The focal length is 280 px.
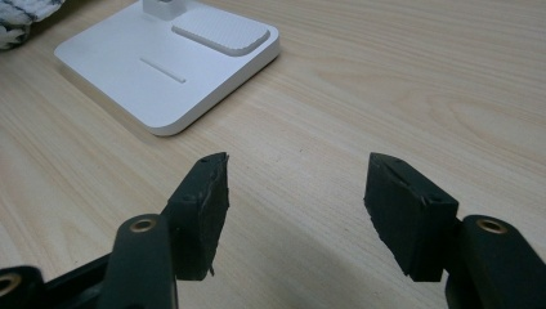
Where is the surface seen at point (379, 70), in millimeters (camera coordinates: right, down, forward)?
(77, -61, 202)

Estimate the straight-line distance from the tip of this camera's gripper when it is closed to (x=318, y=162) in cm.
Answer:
4.7

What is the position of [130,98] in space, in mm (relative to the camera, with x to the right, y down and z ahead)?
(-95, -37, 187)

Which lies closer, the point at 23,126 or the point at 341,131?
the point at 341,131

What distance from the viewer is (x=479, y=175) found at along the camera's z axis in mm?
142

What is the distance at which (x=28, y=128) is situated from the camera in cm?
19.8

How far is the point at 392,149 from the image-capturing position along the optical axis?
15.7 centimetres

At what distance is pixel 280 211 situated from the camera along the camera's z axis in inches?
5.52

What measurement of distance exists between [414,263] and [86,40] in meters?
0.282

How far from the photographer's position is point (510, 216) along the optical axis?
0.128 metres

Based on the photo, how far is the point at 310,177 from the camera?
0.151 m

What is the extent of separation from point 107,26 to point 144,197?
0.183m

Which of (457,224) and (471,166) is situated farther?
(471,166)

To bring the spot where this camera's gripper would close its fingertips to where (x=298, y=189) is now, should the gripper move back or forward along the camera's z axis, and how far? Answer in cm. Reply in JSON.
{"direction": "forward", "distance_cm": 3.5}

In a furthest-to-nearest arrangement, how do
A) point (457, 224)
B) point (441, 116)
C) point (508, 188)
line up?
point (441, 116) → point (508, 188) → point (457, 224)

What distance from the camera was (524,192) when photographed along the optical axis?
5.28 inches

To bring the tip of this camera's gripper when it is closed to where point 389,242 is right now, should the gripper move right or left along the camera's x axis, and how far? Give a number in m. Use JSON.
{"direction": "right", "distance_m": 0.026}

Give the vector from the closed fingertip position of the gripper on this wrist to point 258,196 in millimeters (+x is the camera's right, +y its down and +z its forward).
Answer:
(-16, 16, 35)

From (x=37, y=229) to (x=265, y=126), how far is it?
0.136 m

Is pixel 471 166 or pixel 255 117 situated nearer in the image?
pixel 471 166

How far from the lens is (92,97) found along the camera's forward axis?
0.213 m

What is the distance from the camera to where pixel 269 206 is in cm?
14.3

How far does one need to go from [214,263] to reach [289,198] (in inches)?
1.86

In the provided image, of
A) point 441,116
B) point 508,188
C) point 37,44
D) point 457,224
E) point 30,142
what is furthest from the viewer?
point 37,44

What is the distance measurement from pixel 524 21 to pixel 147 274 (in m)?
0.310

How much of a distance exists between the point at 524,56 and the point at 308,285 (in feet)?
0.719

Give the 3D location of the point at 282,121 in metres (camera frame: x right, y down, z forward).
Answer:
(0.006, -0.021, 0.179)
